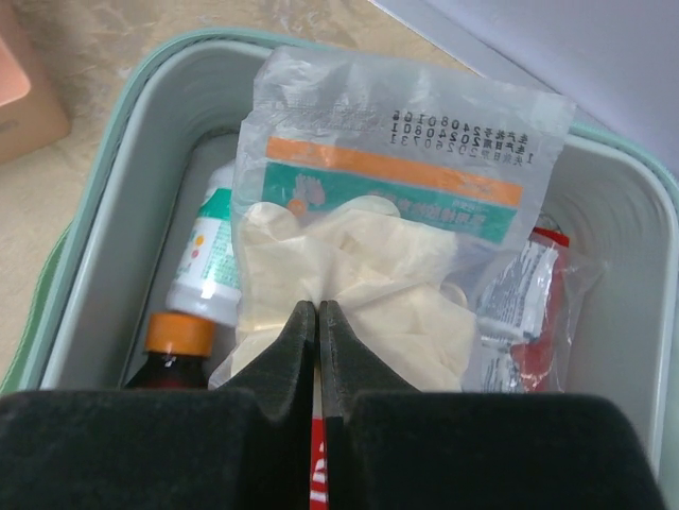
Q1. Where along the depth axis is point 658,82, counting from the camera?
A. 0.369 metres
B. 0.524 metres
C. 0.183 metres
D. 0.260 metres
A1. D

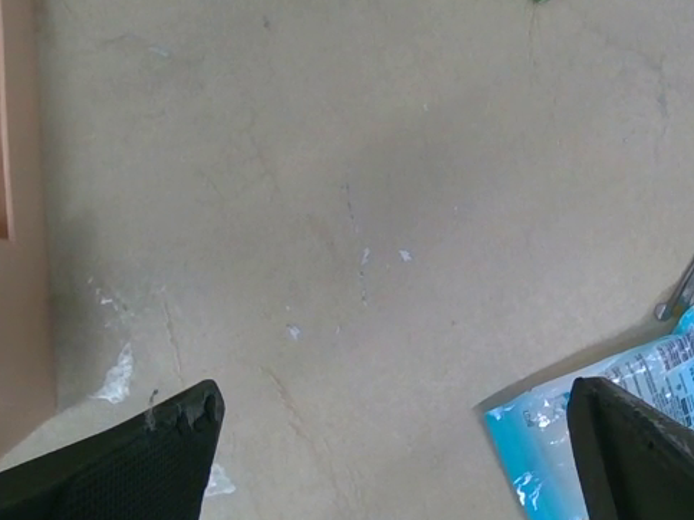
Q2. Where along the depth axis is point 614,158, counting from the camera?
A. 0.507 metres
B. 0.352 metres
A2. B

